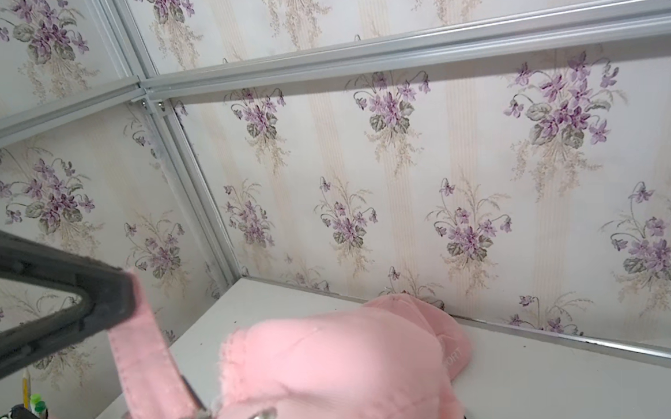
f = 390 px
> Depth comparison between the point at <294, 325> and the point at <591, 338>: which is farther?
The point at <591, 338>.
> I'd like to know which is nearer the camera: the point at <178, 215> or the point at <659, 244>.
The point at <659, 244>.
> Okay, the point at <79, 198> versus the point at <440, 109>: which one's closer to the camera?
The point at <440, 109>.
